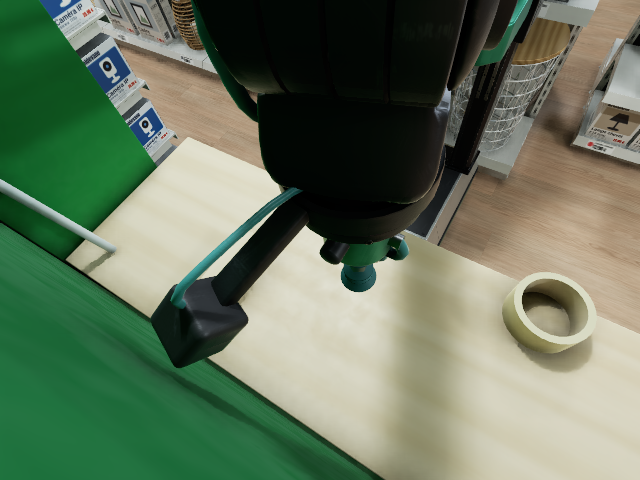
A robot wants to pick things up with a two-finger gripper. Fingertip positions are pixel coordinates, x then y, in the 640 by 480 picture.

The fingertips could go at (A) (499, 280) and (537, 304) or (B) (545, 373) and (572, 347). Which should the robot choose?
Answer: A

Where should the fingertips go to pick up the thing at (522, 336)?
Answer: [[559, 330], [581, 352]]

